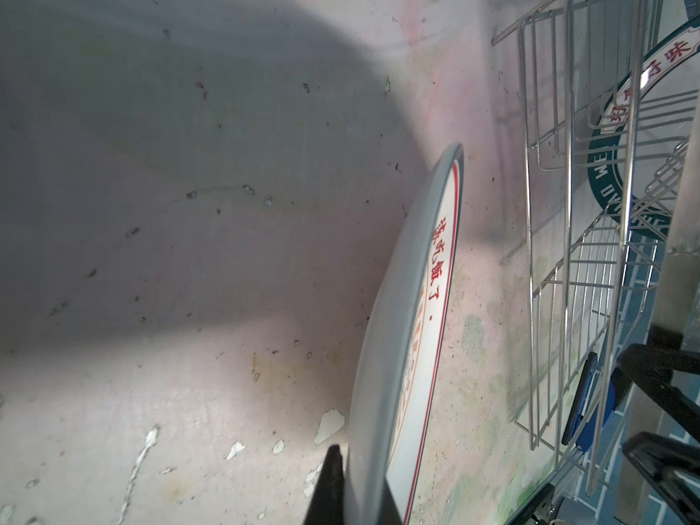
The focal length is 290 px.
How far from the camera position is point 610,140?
0.30 m

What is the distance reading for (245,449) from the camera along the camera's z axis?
0.444 feet

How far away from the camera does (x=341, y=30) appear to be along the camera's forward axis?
0.448ft

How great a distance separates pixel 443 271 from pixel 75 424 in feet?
0.55

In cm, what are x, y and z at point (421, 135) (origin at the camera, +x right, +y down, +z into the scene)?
(4.1, -6.7, 17.6)

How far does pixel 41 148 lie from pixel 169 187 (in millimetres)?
31

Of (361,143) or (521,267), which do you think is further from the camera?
(521,267)

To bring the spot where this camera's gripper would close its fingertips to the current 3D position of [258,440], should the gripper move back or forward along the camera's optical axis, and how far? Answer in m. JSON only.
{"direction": "forward", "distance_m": 0.049}

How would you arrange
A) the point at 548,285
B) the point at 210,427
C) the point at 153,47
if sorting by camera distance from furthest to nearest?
the point at 548,285
the point at 210,427
the point at 153,47

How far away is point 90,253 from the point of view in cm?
9.5

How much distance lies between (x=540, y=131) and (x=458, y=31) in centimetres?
12.8

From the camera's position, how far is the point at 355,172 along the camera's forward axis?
0.15 metres

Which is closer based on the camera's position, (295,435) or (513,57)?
(295,435)

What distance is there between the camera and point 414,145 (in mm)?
173

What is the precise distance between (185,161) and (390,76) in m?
0.11

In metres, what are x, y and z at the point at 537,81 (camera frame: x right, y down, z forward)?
(0.146, -0.130, 0.242)

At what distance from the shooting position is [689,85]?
0.26 metres

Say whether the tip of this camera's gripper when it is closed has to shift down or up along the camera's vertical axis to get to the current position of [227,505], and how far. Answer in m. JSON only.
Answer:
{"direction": "down", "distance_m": 0.052}

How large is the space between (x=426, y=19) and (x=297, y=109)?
9.3 centimetres

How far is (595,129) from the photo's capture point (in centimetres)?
31.6

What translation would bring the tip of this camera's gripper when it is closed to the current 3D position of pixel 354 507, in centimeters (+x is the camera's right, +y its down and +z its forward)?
(0.2, -0.6, -2.6)

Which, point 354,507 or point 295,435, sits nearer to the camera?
point 354,507

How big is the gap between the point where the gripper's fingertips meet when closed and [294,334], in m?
0.06

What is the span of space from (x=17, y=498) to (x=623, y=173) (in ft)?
1.48

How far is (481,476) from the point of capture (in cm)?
30.8

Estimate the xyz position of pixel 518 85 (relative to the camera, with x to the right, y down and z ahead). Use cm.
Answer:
(12.4, -12.0, 22.7)

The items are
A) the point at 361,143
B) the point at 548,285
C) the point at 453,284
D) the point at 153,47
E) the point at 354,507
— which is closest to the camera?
the point at 354,507
